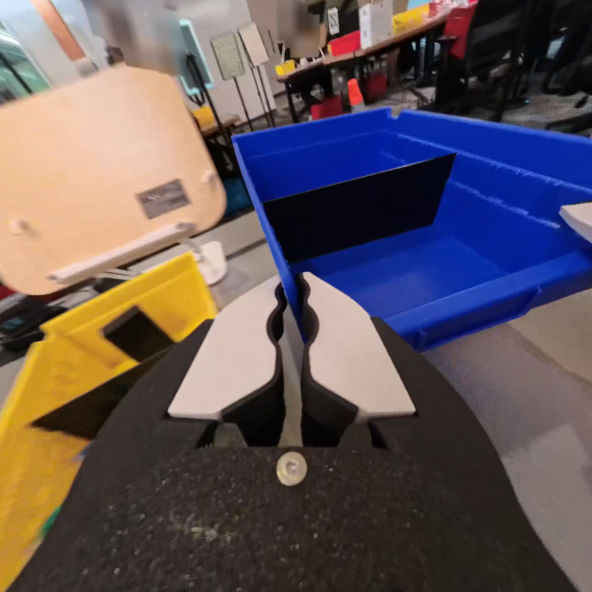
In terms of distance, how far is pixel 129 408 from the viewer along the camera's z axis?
0.064 metres

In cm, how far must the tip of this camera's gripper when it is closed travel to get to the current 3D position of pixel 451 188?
21.7

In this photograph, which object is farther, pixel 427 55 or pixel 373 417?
pixel 427 55

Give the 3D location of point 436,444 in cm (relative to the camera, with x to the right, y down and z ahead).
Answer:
(3.2, 3.4, 5.6)

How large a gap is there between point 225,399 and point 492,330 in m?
0.302

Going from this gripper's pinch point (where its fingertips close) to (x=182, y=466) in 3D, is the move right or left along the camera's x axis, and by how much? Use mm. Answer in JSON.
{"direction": "left", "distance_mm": 21}

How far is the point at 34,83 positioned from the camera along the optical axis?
13.421 feet

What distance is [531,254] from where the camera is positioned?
199 millimetres

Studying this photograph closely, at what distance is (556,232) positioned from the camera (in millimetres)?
179

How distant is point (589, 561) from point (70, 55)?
214.70 inches

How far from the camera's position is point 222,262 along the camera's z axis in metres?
0.507

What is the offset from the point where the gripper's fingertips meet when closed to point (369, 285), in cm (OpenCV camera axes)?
(7.1, 0.0, 9.2)

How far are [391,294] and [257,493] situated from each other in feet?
0.672

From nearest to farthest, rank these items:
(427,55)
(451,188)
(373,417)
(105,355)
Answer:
1. (373,417)
2. (451,188)
3. (105,355)
4. (427,55)

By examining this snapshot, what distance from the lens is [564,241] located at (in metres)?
0.176

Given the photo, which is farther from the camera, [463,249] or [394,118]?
[394,118]

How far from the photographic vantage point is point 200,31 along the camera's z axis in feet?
15.691

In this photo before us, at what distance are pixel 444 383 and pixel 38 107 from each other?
53.9cm

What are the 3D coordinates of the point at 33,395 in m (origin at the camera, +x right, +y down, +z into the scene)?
(-0.274, 0.104, 0.260)

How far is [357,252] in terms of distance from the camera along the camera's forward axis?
267 mm

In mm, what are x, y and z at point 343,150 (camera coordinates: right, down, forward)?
(63, -197, 334)

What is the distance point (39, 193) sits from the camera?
347 millimetres

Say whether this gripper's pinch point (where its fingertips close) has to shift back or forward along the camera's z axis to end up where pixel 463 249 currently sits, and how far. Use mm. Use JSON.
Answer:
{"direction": "forward", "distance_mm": 108}

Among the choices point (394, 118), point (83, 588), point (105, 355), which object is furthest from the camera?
point (105, 355)

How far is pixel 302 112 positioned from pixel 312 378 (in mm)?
5380

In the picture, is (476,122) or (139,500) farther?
(476,122)

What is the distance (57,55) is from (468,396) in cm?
673.4
